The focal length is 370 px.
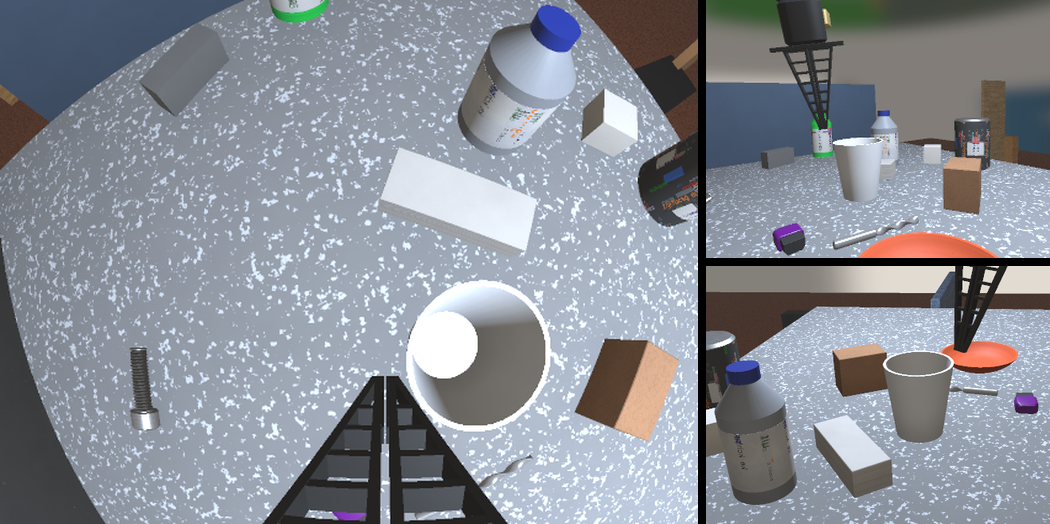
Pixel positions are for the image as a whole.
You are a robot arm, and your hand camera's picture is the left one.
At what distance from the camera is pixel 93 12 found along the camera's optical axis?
1.181 ft

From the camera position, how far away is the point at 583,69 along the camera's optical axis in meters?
0.30

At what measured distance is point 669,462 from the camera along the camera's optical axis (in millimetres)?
237

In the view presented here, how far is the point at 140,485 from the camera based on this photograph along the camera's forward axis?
0.26 metres

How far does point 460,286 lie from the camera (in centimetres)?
18.3

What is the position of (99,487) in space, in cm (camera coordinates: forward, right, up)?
(25.4, -24.7, -21.8)

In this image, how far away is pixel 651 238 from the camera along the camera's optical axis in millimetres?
272

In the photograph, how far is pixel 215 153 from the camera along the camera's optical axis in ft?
0.97

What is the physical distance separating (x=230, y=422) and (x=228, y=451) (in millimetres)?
24

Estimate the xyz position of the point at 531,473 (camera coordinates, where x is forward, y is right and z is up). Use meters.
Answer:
(0.247, 0.149, -0.182)

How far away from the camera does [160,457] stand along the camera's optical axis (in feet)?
0.85

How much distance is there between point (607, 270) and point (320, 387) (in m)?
0.27

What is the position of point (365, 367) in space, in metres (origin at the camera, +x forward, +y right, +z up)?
(0.266, 0.011, -0.079)

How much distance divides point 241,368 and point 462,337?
171 millimetres

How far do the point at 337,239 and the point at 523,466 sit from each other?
0.803ft

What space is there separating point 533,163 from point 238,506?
0.39 metres

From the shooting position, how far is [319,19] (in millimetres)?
314

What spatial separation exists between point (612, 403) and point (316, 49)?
399 millimetres
